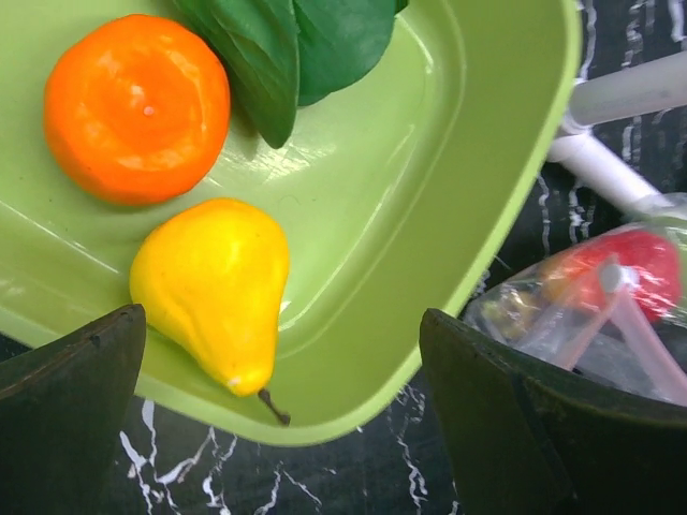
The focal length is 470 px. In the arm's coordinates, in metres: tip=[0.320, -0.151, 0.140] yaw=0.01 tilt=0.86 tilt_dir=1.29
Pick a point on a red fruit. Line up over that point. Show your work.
Red fruit: pixel (645, 252)
Going straight down, the gripper lands at: (241, 295)
Offset right in the image ~ 0.240 m
Offset up in the image ~ 0.018 m
Image right, in the arm's axes = (cos(yaw), sin(yaw)) = (cos(0.01), sin(0.01)) = (1.000, 0.010)
Image up, in the arm's axes = (-sin(yaw), cos(yaw)) = (-0.010, 1.000)
Move = offset right * image right + offset up * image up = 0.240 * (1.000, 0.010) + 0.018 * (-0.010, 1.000) = (0.240, 0.020) m
New position = tip + move = (0.320, -0.151) + (0.240, 0.020) = (0.560, -0.131) m
Distance to move = sqrt(0.240**2 + 0.020**2) = 0.241 m
Lined up to begin with (within 0.02 m)? 0.241 >= 0.02, so no
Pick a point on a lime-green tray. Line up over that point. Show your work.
Lime-green tray: pixel (392, 188)
Going straight down, the gripper lands at: (241, 295)
Offset right in the image ~ 0.112 m
Offset up in the image ~ 0.056 m
Image right, in the arm's axes = (cos(yaw), sin(yaw)) = (cos(0.01), sin(0.01)) = (1.000, 0.010)
Image up, in the arm's axes = (-sin(yaw), cos(yaw)) = (-0.010, 1.000)
Move = offset right * image right + offset up * image up = 0.112 * (1.000, 0.010) + 0.056 * (-0.010, 1.000) = (0.111, 0.057) m
New position = tip + move = (0.320, -0.151) + (0.111, 0.057) = (0.431, -0.094) m
Distance to move = sqrt(0.111**2 + 0.057**2) = 0.125 m
Lined up to begin with (within 0.02 m)? 0.125 >= 0.02, so no
